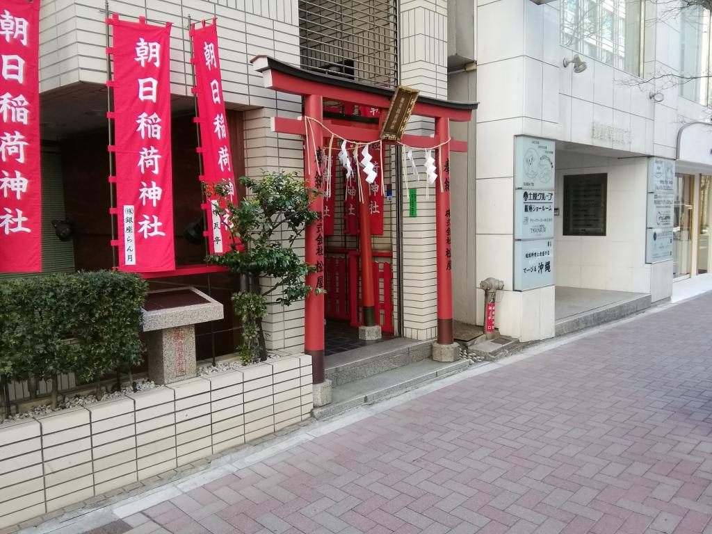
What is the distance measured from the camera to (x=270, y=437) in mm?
5730

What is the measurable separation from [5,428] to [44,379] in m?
0.45

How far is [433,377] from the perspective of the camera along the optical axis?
7758 millimetres

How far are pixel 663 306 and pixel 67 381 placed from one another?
12.7 meters

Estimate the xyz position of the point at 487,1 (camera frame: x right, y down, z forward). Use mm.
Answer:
(2203, -4459, 9406)

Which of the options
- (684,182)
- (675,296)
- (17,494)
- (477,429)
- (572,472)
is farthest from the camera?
(684,182)

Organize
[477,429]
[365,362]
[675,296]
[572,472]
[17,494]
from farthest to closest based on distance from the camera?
[675,296], [365,362], [477,429], [572,472], [17,494]

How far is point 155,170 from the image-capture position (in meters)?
5.27

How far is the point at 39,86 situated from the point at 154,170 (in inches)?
53.3

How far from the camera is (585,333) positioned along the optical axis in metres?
10.6

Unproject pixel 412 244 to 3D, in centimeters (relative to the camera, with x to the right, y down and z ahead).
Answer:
(87, -35, 859)

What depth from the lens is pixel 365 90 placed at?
6805 millimetres

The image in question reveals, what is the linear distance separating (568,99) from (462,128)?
6.94 feet

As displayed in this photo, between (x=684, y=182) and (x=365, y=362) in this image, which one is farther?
(x=684, y=182)

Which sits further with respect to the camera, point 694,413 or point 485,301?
point 485,301

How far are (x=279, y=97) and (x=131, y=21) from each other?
1813 millimetres

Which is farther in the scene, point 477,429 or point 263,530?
point 477,429

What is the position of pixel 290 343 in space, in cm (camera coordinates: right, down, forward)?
(-79, 92, 678)

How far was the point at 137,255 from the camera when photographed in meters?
5.17

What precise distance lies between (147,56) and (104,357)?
2757mm

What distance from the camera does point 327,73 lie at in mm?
8195

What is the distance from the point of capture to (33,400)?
471cm

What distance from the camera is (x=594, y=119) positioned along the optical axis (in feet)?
35.5
